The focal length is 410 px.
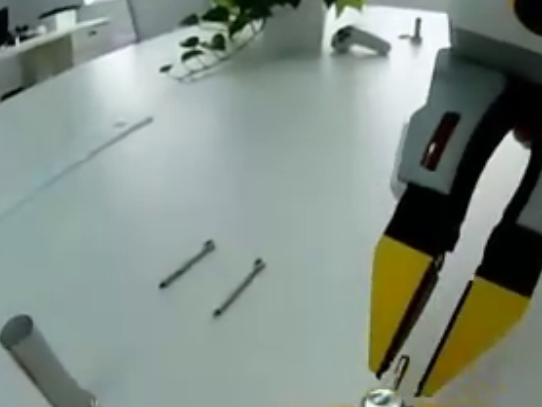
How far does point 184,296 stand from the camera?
248mm

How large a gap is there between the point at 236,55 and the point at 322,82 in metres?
0.30

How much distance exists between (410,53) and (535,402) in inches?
31.57

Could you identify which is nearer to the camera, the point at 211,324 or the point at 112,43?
the point at 211,324

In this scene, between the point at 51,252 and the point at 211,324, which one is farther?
the point at 51,252

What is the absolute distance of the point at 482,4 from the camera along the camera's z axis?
11.2cm

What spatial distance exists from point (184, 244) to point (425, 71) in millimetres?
575

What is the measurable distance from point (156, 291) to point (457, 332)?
0.627 feet

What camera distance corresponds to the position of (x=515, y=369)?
17.1 cm

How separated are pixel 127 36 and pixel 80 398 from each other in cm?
386.6

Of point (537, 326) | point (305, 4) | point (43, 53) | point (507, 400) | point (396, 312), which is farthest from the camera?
point (43, 53)

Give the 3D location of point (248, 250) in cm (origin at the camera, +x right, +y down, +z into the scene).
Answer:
(-1.6, 3.1, 28.1)

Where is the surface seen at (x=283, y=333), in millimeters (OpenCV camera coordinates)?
(5, 70, 216)

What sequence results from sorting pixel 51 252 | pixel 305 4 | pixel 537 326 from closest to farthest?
pixel 537 326
pixel 51 252
pixel 305 4

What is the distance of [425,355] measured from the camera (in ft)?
0.62

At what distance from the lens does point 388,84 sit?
1.977 ft

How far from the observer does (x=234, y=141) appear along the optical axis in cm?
44.3

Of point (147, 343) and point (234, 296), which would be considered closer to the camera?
point (147, 343)

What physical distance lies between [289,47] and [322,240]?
0.65 metres

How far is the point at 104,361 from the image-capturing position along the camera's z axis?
0.21 meters

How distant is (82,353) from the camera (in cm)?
21.5

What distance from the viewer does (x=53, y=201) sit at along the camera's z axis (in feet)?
1.22

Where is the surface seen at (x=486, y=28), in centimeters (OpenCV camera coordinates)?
(7.0, -6.3, 11.9)
